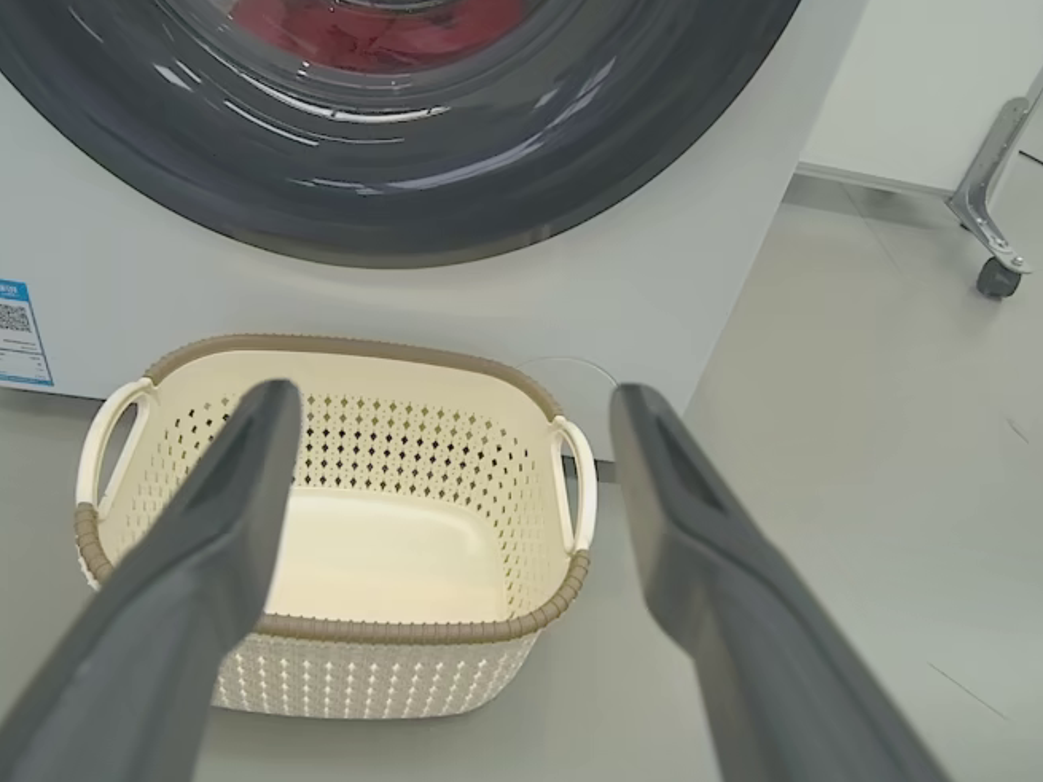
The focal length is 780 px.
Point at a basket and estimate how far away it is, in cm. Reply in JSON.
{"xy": [429, 575], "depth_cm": 60.2}
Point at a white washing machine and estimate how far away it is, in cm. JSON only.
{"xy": [359, 23], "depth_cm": 49.7}
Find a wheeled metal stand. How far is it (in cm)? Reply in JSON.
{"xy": [1002, 269], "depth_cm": 109.5}
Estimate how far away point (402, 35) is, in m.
0.492
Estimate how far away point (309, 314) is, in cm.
58.0
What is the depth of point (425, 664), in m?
0.428
